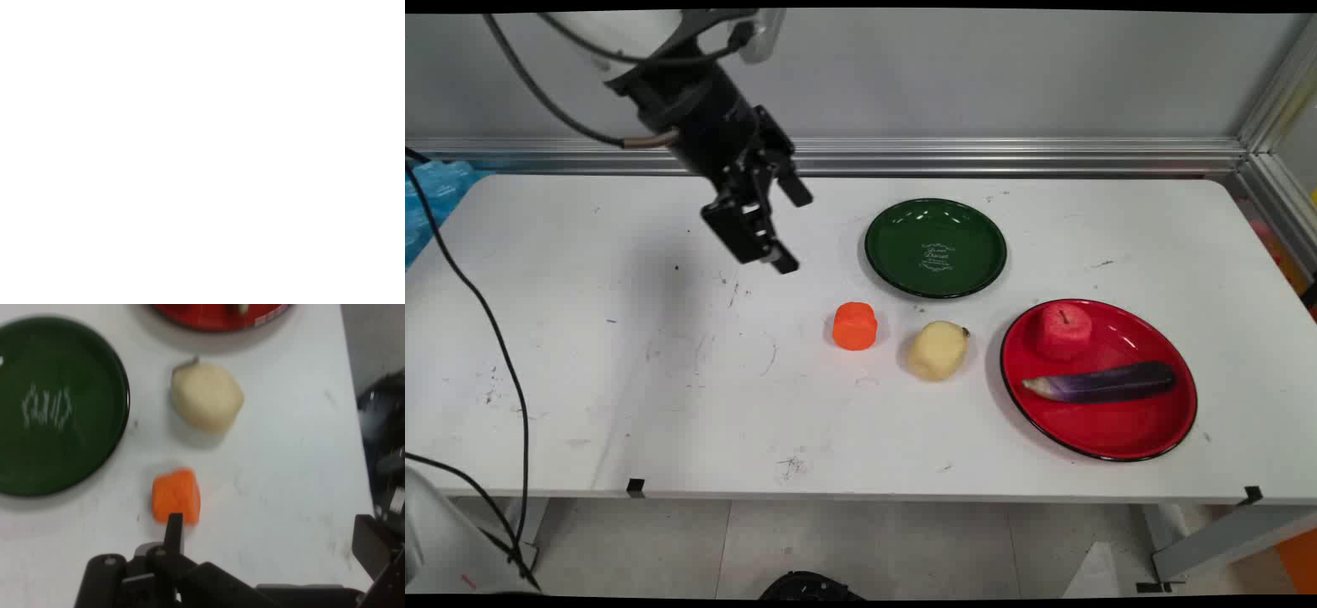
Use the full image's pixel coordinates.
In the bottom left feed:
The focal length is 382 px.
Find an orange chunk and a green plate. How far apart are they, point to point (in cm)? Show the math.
Orange chunk: at (177, 497), depth ≈ 40.8 cm
Green plate: at (37, 456), depth ≈ 45.9 cm
Offset across the image ≈ 17.5 cm
Depth offset = 45.9 - 40.8 = 5.1 cm
Distance = sqrt(offset across the image^2 + depth offset^2) = sqrt(17.5^2 + 5.1^2) = 18.2 cm
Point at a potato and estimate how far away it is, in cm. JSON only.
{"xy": [207, 397], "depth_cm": 42.3}
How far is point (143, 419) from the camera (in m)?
0.48
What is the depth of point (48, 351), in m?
0.48
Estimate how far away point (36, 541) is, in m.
0.46
